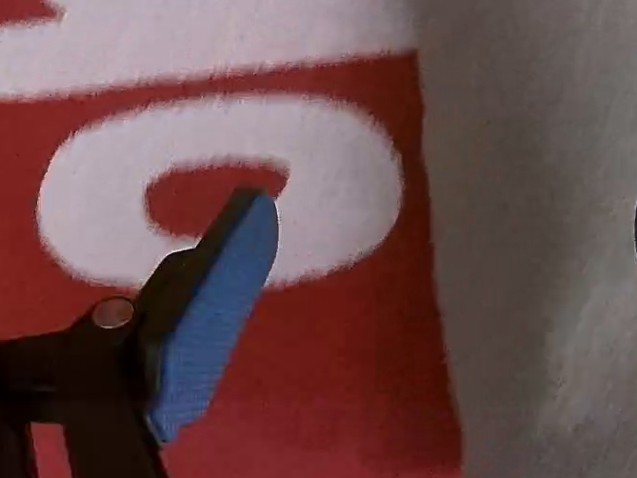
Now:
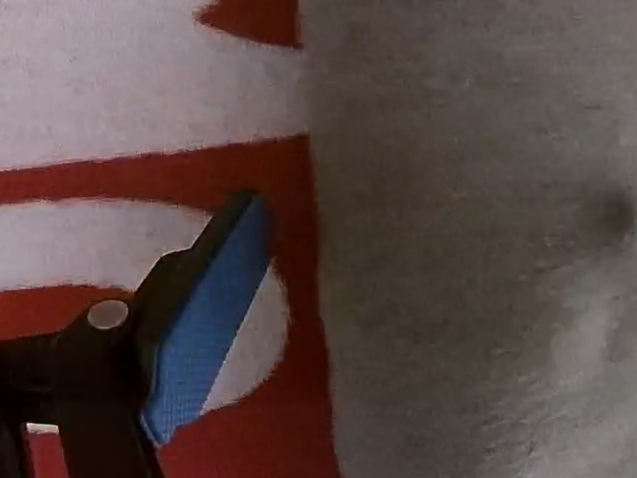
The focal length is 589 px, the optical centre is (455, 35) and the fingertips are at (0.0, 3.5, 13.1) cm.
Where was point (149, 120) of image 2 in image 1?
[297, 42]
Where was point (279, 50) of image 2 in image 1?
out of view
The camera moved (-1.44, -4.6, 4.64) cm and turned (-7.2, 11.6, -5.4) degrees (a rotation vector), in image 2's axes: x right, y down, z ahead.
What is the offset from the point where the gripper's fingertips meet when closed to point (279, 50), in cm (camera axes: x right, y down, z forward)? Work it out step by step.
Same point in image 1: out of view, so can't triangulate
Depth ~ 13.5 cm
Right of the camera ~ -4.2 cm
Down from the camera ~ 0.4 cm
Offset = (right, down, depth) - fingertips = (-4.2, 0.4, 13.5) - (0.0, 3.5, 13.1) = (-4.2, -3.1, 0.4) cm
Would the fingertips close on that exact spot? no
